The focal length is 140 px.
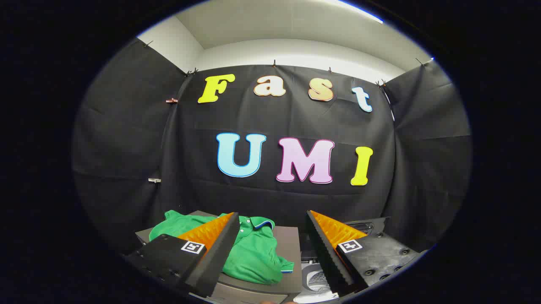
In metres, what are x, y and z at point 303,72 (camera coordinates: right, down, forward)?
(0.248, -0.807, 0.952)

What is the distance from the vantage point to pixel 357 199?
0.86m

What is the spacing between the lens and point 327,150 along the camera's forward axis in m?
0.89

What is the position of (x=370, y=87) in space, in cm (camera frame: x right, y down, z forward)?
(97.8, -78.5, 94.5)

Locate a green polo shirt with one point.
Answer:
(253,249)

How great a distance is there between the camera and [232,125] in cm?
92.2

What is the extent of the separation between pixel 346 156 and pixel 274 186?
0.58 m

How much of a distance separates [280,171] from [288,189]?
15.6 cm

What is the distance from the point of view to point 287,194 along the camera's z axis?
34.59 inches

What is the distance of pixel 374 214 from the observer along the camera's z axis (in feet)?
2.73

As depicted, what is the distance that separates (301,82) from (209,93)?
77.5 centimetres

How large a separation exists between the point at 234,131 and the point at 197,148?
0.34 m

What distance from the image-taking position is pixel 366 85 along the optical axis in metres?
0.94

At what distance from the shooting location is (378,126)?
2.978ft

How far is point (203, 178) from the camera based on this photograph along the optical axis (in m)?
0.90
